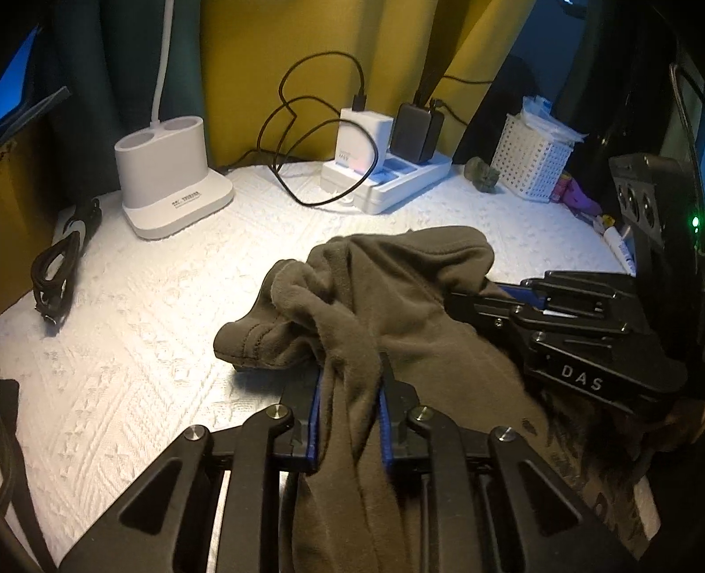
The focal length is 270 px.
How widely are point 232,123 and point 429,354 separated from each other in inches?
11.21

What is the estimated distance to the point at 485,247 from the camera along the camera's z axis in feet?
0.528

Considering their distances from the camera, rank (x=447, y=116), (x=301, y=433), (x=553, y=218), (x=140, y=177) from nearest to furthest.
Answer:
(x=301, y=433) → (x=140, y=177) → (x=447, y=116) → (x=553, y=218)

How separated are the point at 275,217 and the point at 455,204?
202 mm

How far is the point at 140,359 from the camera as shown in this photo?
115 mm

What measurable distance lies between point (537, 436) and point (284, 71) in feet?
1.122

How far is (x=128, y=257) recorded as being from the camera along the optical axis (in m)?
0.160

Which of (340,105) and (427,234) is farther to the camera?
(340,105)

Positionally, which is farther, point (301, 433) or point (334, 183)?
point (334, 183)

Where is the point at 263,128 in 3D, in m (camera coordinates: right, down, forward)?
(-0.090, -0.163, 0.235)

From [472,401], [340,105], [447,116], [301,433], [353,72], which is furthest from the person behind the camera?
[447,116]

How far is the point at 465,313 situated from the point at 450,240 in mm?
51

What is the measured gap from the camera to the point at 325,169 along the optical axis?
0.816 feet

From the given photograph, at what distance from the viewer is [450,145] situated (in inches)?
14.03

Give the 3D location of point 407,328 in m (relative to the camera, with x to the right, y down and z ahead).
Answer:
(0.027, 0.021, 0.130)

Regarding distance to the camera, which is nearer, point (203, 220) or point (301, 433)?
point (301, 433)

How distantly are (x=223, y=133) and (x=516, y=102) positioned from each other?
0.418 metres

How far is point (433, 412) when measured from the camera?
7.6cm

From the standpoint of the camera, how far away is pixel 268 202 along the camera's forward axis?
235 mm

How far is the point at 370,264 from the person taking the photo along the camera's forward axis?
14.0 cm

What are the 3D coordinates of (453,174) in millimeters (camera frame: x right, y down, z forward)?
(147, -164, 356)

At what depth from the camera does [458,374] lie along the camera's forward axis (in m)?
0.115

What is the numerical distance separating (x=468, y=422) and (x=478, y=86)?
1.247ft
